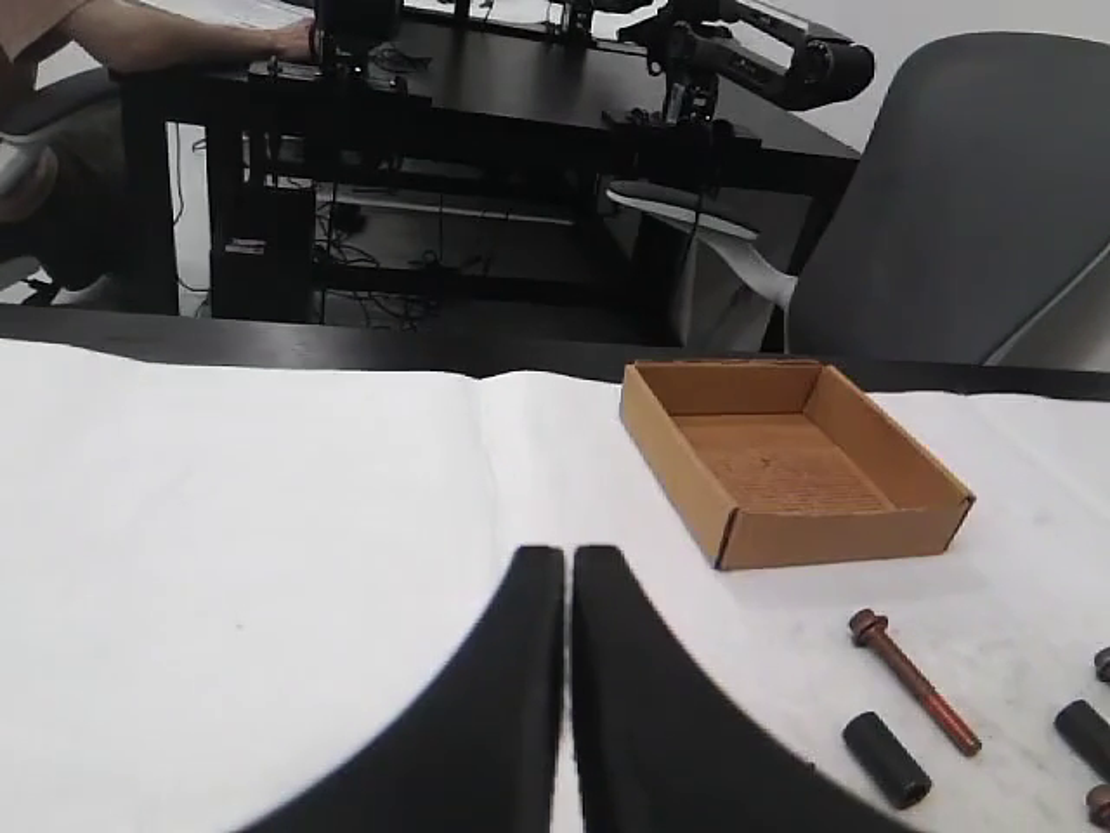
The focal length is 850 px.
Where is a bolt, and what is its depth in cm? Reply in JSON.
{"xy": [913, 681], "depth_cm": 38.7}
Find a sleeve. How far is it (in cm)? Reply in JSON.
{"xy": [885, 757], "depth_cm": 33.9}
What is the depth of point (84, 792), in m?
0.288
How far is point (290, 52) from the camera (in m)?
1.283
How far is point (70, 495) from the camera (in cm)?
41.2
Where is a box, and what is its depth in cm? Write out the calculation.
Position in the image: (840, 524)
Edge pixels: (648, 466), (938, 461)
Size in the image = sqrt((938 - 648)^2 + (466 - 461)^2) = 290 px
True size: about 16.7 cm
Depth = focal length * true size / size in the image = 850 * 16.7 / 290 = 48.9 cm
